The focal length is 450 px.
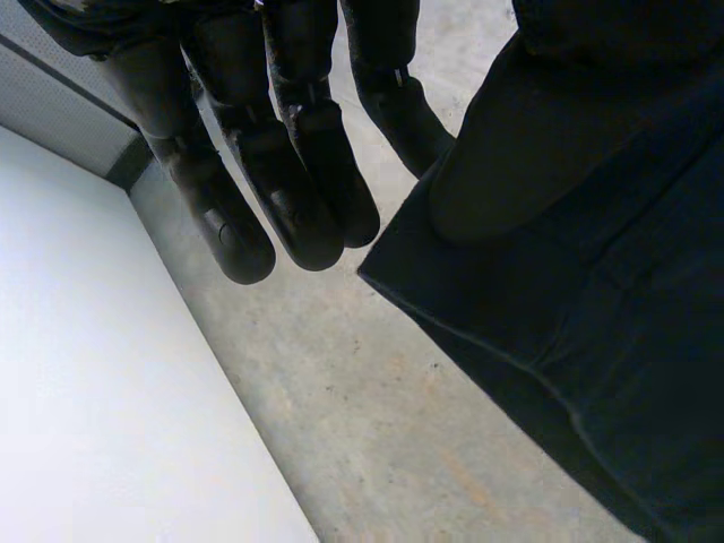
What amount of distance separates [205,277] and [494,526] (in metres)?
0.621

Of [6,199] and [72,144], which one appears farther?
[72,144]

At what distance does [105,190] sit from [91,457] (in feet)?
2.521

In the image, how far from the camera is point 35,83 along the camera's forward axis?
922 mm

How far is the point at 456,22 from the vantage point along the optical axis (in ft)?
2.516

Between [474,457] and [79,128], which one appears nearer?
[474,457]

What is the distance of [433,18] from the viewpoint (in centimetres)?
79.0

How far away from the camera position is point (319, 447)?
667 mm

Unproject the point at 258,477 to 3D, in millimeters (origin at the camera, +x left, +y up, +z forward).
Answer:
(164, -317, 691)

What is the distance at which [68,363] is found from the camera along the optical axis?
589 mm

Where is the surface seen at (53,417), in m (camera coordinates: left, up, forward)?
(0.362, -0.167, 0.514)

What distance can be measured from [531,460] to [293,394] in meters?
0.354

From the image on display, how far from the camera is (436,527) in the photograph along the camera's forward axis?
1.994 ft

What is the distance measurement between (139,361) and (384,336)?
388mm

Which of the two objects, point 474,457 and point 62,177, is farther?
point 62,177

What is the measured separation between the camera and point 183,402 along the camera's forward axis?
701mm

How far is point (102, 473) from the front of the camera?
1.662 feet
